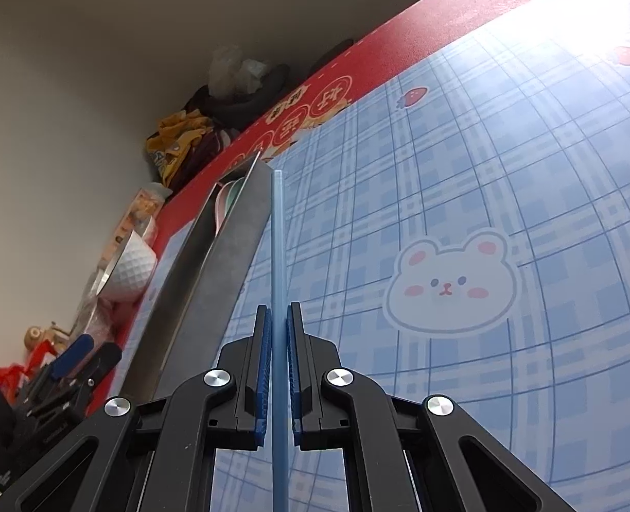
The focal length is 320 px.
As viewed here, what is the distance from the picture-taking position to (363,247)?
0.187 metres

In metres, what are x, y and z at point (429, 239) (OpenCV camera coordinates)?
(0.058, -0.008, 0.155)

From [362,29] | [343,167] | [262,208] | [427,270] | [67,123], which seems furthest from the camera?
[362,29]

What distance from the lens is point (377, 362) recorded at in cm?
13.9

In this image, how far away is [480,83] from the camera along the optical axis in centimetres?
17.6

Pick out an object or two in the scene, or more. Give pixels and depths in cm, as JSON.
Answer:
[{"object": "blue chopstick", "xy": [275, 249], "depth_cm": 14.7}]

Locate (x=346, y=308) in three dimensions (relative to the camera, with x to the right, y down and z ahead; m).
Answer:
(0.017, 0.029, 0.171)

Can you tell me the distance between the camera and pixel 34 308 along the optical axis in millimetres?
598

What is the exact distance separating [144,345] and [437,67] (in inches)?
14.52

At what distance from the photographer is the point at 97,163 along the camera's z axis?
2.786ft

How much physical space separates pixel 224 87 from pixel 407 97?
37.68 inches

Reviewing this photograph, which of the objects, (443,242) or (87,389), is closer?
(443,242)

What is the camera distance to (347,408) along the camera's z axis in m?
0.073

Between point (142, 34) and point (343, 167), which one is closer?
point (343, 167)

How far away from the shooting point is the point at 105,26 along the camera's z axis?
2.953ft

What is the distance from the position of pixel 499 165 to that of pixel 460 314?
0.081m

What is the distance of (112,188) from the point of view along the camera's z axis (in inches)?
34.58

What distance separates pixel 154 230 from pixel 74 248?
34.2 cm
